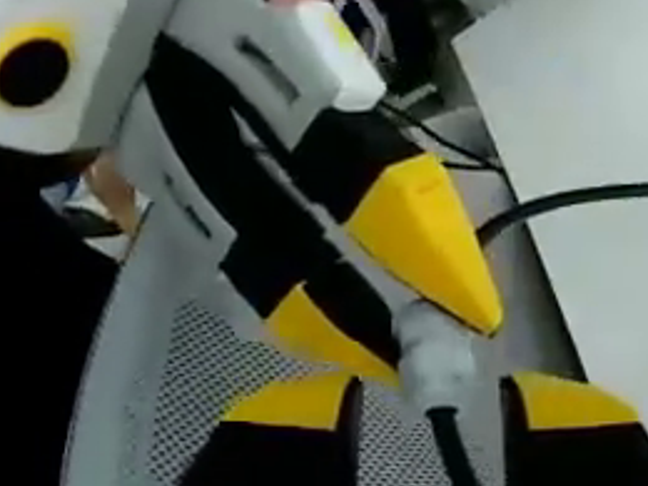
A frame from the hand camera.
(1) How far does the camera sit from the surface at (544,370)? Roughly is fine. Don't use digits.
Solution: three hundred one millimetres
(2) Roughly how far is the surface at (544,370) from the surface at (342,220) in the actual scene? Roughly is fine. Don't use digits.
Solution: two hundred thirty-two millimetres
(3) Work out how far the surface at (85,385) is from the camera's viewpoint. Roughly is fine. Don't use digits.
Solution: two hundred two millimetres
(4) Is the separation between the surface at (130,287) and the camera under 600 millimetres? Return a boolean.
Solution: true
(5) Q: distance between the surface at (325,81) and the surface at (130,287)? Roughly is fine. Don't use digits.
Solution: one hundred sixty-seven millimetres
